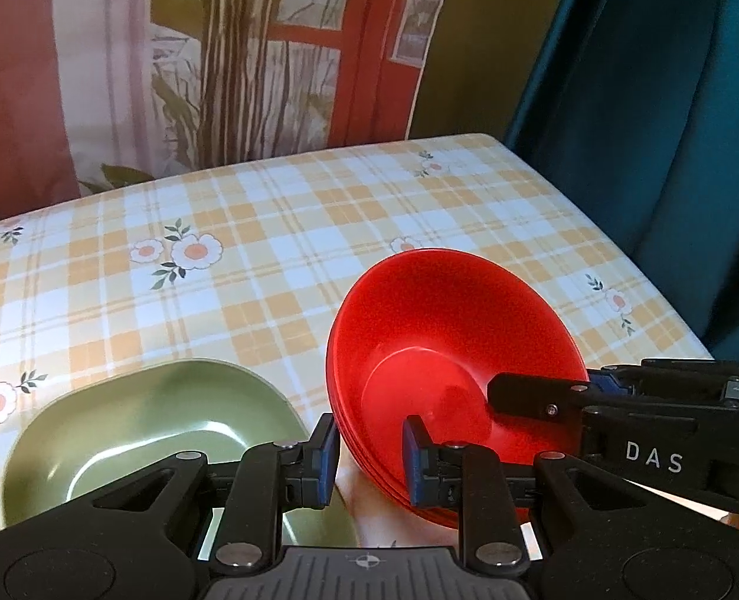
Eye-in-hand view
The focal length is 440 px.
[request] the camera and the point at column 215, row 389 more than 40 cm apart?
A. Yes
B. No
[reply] B.
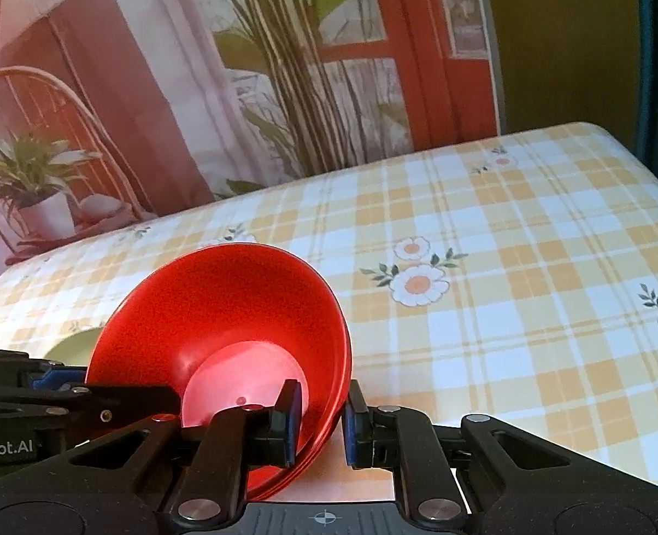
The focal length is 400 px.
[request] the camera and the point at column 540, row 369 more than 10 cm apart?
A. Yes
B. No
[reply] A.
